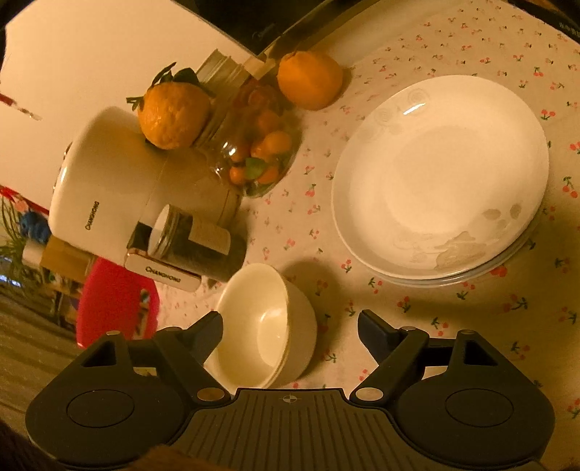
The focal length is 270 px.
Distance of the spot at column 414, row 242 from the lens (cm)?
about 17.3 centimetres

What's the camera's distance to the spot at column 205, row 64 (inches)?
about 12.9 inches

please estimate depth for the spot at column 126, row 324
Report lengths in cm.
about 65.8 centimetres

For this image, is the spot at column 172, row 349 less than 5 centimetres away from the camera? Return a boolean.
false

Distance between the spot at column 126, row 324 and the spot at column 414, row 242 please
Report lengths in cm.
about 77.1 centimetres

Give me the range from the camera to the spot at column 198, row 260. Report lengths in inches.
about 13.1 inches

